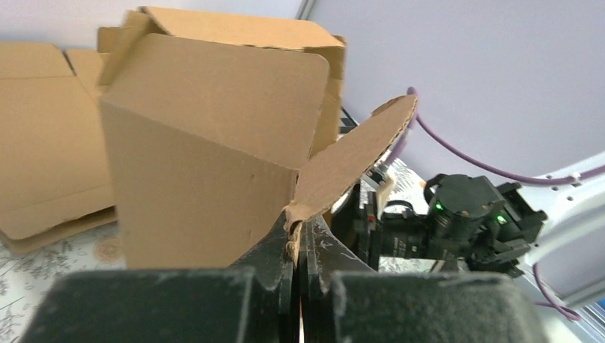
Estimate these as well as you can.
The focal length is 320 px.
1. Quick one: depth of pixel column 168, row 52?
20.2 cm
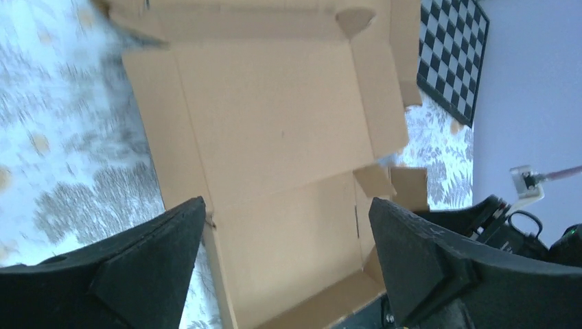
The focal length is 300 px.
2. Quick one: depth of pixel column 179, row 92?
29.6 cm
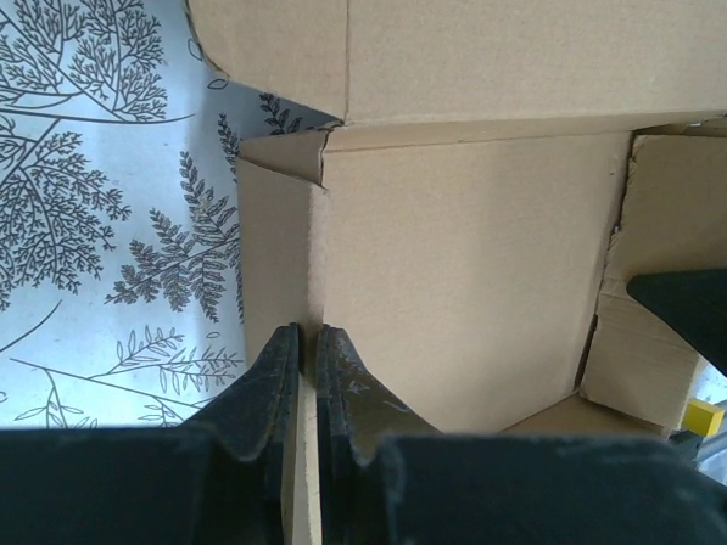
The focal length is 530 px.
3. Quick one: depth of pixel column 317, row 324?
14.1 cm
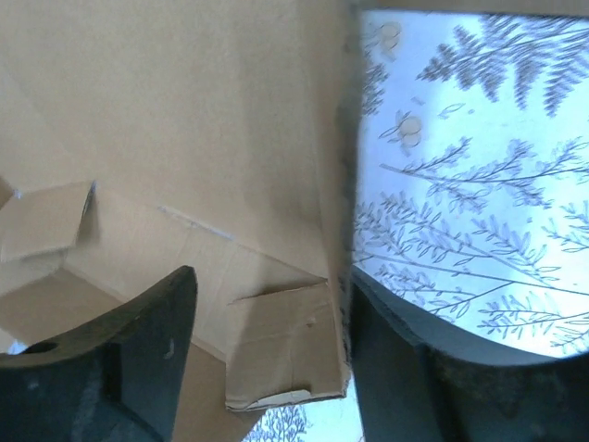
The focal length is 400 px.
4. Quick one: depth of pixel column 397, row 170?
21.0 cm
